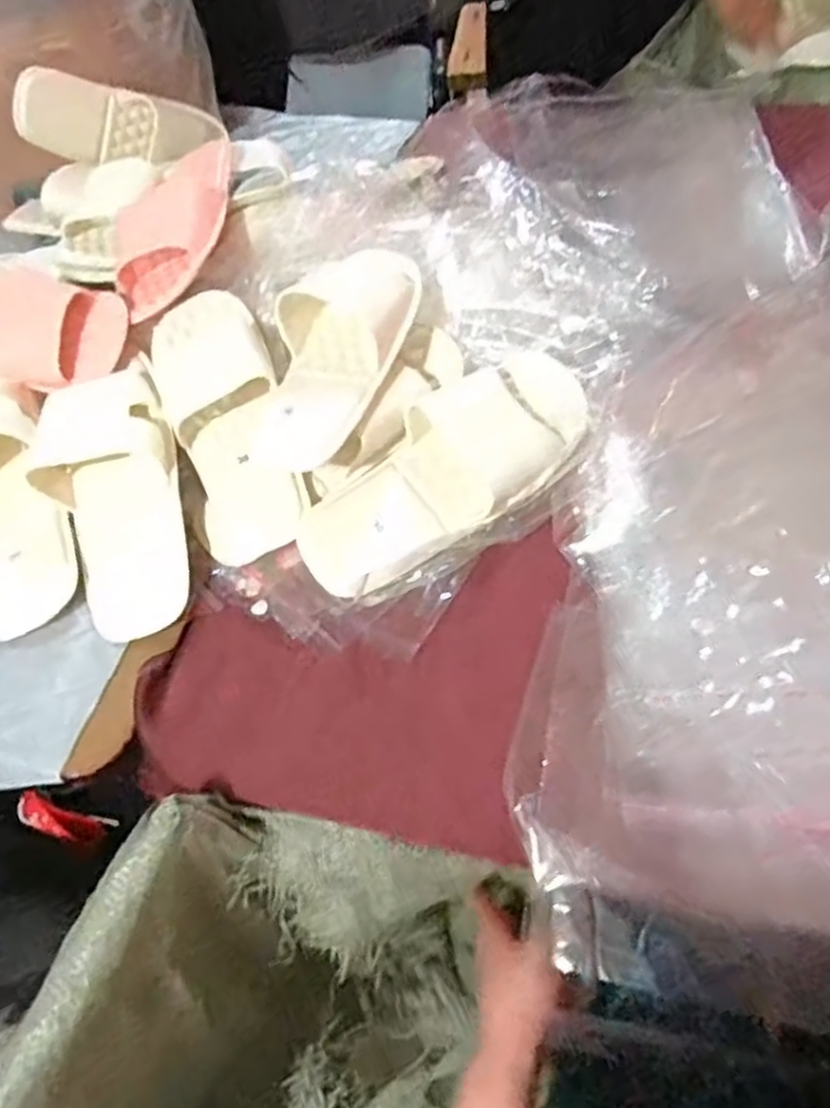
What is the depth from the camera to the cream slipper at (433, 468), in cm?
58.7
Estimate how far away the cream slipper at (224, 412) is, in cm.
62.3
